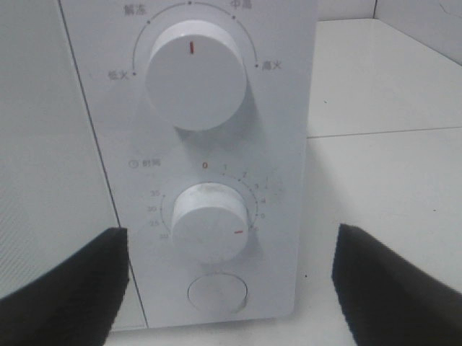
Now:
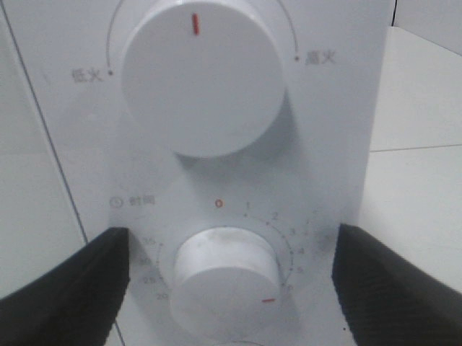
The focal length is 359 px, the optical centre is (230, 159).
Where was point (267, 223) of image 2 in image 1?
[239, 179]
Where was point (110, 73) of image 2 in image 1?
[134, 74]
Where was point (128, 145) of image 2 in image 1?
[143, 123]
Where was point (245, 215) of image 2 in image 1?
[223, 173]
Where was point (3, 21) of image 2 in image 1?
[65, 39]
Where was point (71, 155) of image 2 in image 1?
[103, 129]
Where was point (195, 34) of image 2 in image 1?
[192, 53]
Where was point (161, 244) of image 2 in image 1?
[163, 195]
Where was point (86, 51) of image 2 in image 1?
[118, 59]
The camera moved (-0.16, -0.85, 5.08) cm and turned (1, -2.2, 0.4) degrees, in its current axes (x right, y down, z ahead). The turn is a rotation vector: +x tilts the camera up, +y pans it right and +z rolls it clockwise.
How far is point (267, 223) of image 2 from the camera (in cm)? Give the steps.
Same point in image 1: (239, 179)
Lens distortion: small
Corrected for the turn = (239, 179) rotated by (-1, 2.2, -0.4) degrees = (253, 185)
Parallax in y = 185 − 223 = -38 px
Pixels from centre = 185 − 159 = 26 px
Depth = (focal length × move down − pixels from centre × move ahead) / parallax = (359 × (-0.85) − 26 × 5.08) / (-38) = (-305.15 − 132.08) / (-38) = -437.23 / (-38) = 11.5 cm
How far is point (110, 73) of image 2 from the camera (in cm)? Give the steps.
Same point in image 1: (134, 74)
Lens distortion: small
Corrected for the turn = (134, 74) rotated by (-1, 2.2, -0.4) degrees = (148, 82)
Parallax in x = 148 − 110 = 38 px
Pixels from centre = 148 − 230 = -82 px
Depth = (focal length × move right − pixels from centre × move ahead) / parallax = (359 × (-0.16) − (-82) × 5.08) / 38 = (-57.44 − (-416.56)) / 38 = 359.12 / 38 = 9.5 cm
